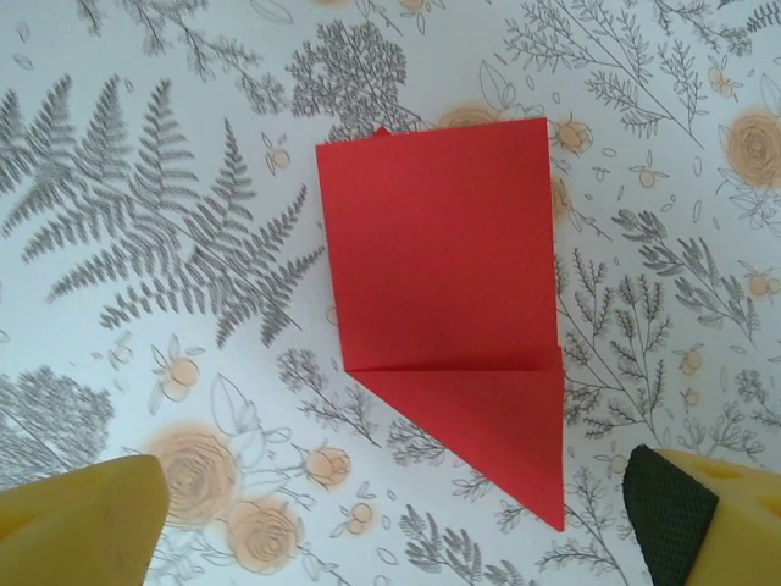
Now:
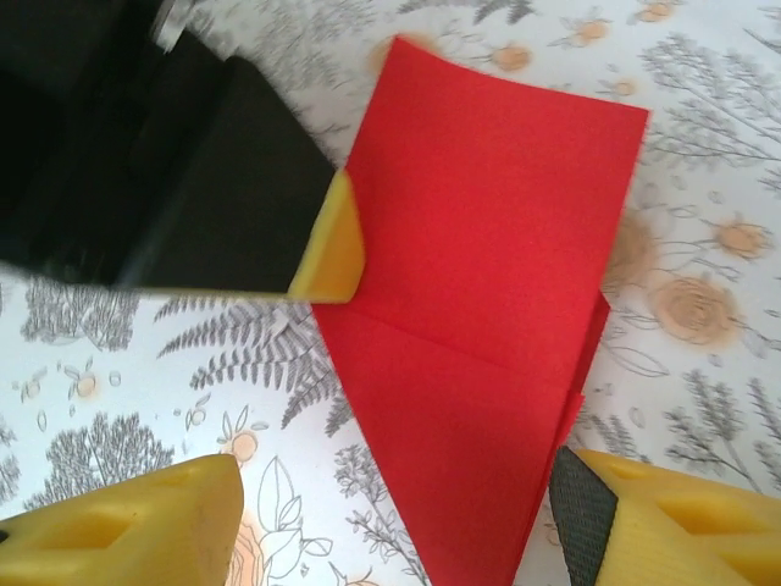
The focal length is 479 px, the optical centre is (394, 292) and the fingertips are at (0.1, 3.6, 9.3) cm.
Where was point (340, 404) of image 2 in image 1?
[272, 319]
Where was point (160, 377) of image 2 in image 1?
[61, 324]
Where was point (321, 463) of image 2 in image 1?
[265, 370]
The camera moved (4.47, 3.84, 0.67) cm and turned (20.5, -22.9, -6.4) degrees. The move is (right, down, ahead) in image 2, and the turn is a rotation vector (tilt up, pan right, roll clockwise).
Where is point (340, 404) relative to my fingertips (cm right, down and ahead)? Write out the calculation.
Match in image 1: (272, 319)
Lens distortion: small
With the camera's turn undone = (272, 319) rotated by (-20.5, 22.9, 6.4) degrees = (454, 498)
Parallax in x = 454 - 340 = 114 px
Pixels from centre = 454 - 394 = 60 px
Depth = (focal length * move right - pixels from centre * move ahead) / parallax = (479 * 4.47 - 60 * 0.67) / 114 = (2141.13 - 40.2) / 114 = 2100.93 / 114 = 18.4 cm
Right of the camera = (x - centre x) * depth / focal length = (340 - 394) * 18.4 / 479 = -2.1 cm
Down from the camera = (y - centre y) * depth / focal length = (404 - 292) * 18.4 / 479 = 4.3 cm
From the fingertips = (right, down, depth) - fingertips = (-2.1, 4.3, 18.4) - (0.1, 3.6, 9.3) = (-2.2, 0.7, 9.1) cm
Would the fingertips close on that exact spot? no
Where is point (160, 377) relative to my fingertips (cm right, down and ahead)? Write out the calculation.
Match in image 1: (61, 324)
Lens distortion: small
With the camera's turn undone = (61, 324) rotated by (-20.5, 22.9, 6.4) degrees = (270, 463)
Parallax in x = 270 - 160 = 110 px
Pixels from centre = 270 - 394 = -124 px
Depth = (focal length * move right - pixels from centre * move ahead) / parallax = (479 * 4.47 - (-124) * 0.67) / 110 = (2141.13 - (-83.08)) / 110 = 2224.21 / 110 = 20.2 cm
Right of the camera = (x - centre x) * depth / focal length = (160 - 394) * 20.2 / 479 = -9.9 cm
Down from the camera = (y - centre y) * depth / focal length = (377 - 292) * 20.2 / 479 = 3.6 cm
From the fingertips = (right, down, depth) - fingertips = (-9.9, 3.6, 20.2) - (0.1, 3.6, 9.3) = (-10.0, 0.0, 10.9) cm
Would the fingertips close on that exact spot? no
